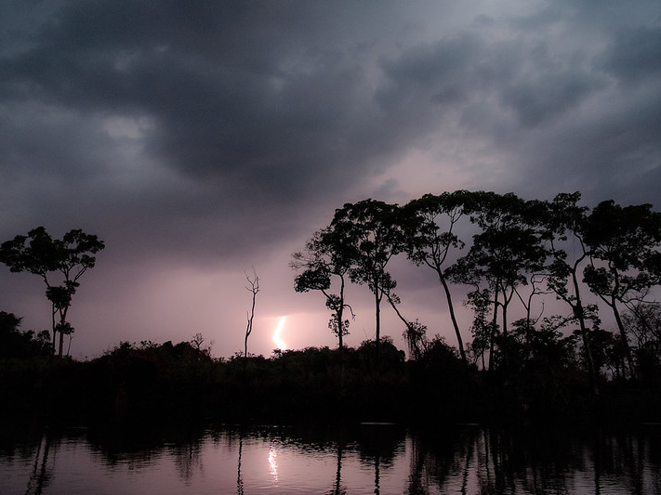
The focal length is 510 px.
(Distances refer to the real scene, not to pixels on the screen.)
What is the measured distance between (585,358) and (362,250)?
79.8 feet

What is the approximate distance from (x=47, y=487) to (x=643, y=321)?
5072 cm

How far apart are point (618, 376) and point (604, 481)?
36622 mm

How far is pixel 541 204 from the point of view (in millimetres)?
42925

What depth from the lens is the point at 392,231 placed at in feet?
153

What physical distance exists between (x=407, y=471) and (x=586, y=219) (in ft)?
108

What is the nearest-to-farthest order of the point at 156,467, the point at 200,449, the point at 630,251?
the point at 156,467, the point at 200,449, the point at 630,251

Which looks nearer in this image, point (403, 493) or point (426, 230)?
point (403, 493)

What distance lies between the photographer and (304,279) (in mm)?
46771

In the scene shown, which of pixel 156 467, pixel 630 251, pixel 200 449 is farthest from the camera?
pixel 630 251

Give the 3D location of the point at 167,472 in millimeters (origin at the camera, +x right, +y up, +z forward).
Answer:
(-4877, -6755, 15469)

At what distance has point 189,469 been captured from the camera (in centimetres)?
1613

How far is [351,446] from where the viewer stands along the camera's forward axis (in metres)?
22.6

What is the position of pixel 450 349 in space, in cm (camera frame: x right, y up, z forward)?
(925, -788, 3927)

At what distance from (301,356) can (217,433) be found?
134 feet

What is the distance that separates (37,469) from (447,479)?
12337 millimetres

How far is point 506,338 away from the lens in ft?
141

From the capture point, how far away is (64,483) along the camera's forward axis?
13.7 meters

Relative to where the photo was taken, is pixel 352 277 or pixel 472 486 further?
pixel 352 277

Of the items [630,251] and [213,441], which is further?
[630,251]

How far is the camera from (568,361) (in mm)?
41272

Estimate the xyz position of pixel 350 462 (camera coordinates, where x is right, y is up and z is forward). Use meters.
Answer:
(0.70, -7.58, 18.07)

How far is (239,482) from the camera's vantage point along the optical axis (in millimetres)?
14237
